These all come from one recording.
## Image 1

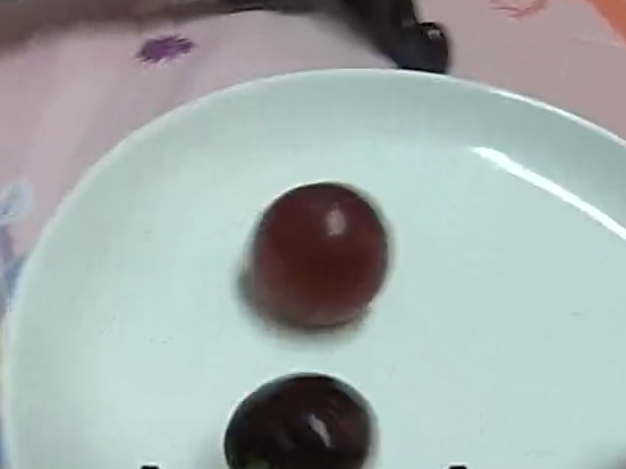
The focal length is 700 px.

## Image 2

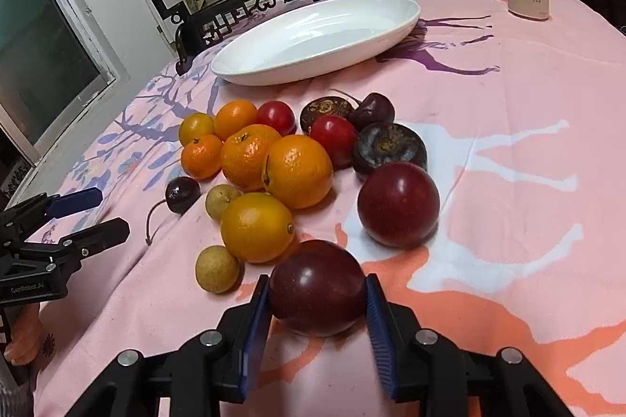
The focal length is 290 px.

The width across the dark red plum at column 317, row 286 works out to 37 millimeters.
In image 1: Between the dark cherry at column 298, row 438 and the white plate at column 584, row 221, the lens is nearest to the dark cherry.
